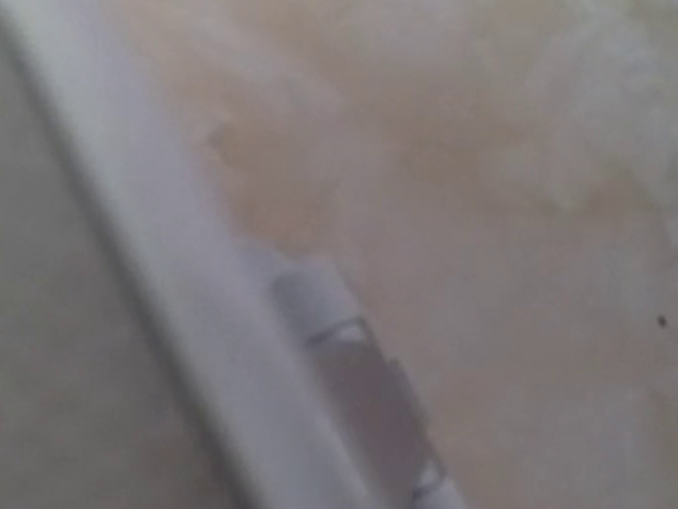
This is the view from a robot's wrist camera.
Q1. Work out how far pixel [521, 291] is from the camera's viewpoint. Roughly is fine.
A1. From the lens, pixel [521, 291] is about 173 mm away.

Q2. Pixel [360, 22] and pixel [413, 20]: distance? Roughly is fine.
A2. A straight line from pixel [360, 22] to pixel [413, 20] would be 11 mm long.

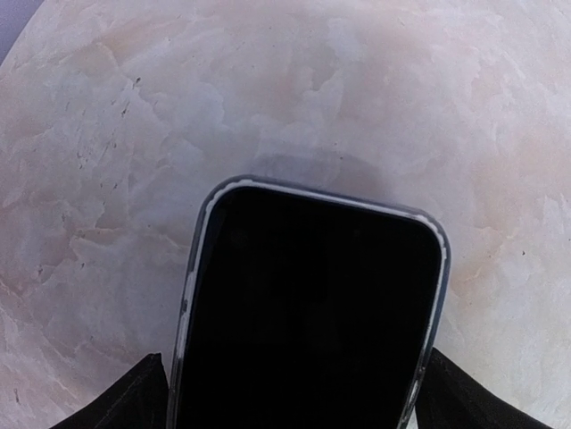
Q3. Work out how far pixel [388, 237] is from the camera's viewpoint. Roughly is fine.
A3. From the lens, pixel [388, 237] is about 99 mm away.

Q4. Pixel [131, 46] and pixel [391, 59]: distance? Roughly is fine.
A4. A straight line from pixel [131, 46] to pixel [391, 59] would be 119 mm long.

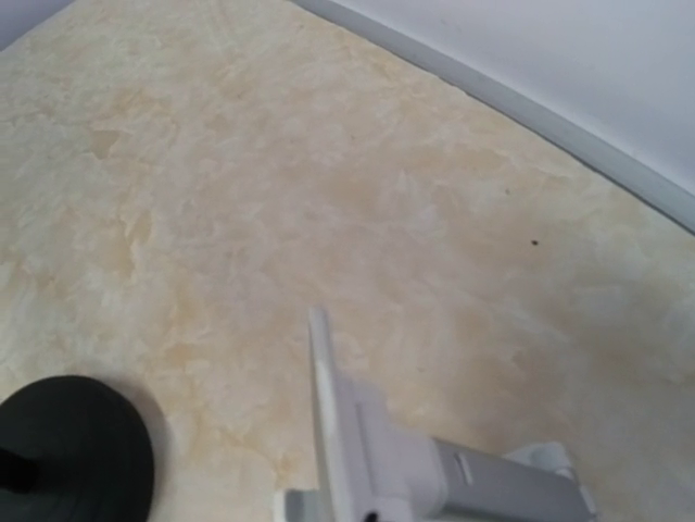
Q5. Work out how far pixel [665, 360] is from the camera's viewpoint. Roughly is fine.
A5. From the lens, pixel [665, 360] is about 203 mm away.

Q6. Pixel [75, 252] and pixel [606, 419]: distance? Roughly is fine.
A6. A straight line from pixel [75, 252] to pixel [606, 419] would be 308 mm long.

